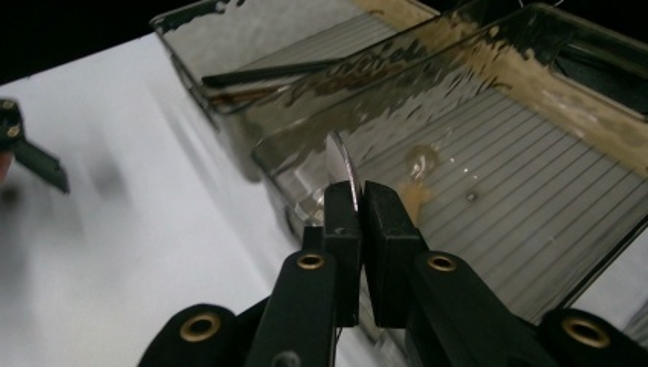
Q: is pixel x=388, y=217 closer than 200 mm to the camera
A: Yes
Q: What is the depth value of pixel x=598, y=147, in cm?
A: Looks like 26.5 cm.
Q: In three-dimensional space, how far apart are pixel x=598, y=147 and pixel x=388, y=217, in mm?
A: Estimated: 277 mm.
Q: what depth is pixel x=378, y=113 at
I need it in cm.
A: That's 24.1 cm.
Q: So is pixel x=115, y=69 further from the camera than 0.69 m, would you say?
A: No
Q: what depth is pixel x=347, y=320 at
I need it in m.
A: Pixel x=347, y=320 sits about 0.079 m away.
